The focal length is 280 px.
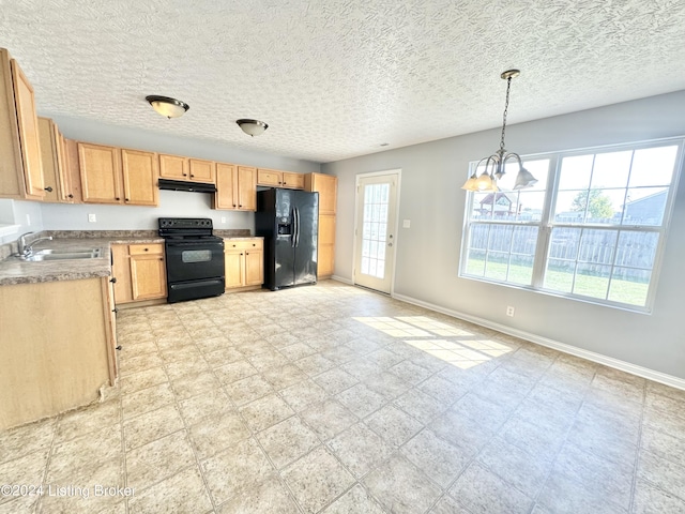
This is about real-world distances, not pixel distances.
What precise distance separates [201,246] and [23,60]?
245 cm

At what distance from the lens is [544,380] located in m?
2.39

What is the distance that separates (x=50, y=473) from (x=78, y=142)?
3.60m

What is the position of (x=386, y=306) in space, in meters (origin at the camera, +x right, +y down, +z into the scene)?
(0.67, 0.75, 4.20)

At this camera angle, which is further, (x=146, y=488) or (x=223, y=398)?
(x=223, y=398)

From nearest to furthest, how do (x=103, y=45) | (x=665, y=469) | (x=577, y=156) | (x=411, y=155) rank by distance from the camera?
1. (x=665, y=469)
2. (x=103, y=45)
3. (x=577, y=156)
4. (x=411, y=155)

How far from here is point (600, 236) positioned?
2.72 m

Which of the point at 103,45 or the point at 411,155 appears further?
the point at 411,155

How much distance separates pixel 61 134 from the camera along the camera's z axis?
317cm

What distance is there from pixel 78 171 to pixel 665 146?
20.0ft

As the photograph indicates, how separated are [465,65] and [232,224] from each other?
167 inches

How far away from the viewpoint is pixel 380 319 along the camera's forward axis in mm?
3676

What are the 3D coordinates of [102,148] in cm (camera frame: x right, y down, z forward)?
(-305, -138, 354)

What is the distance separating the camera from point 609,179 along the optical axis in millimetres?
2654

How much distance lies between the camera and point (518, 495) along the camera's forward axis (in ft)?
4.56

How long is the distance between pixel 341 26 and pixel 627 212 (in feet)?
9.72

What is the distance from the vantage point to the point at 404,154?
4.39 metres

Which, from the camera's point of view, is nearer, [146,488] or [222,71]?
[146,488]

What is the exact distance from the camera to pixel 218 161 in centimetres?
463

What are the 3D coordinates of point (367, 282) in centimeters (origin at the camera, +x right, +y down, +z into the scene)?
(47, 47, 521)

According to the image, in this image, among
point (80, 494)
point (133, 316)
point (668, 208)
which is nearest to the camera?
point (80, 494)

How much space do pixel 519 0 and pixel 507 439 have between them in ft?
8.12

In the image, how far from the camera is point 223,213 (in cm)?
487
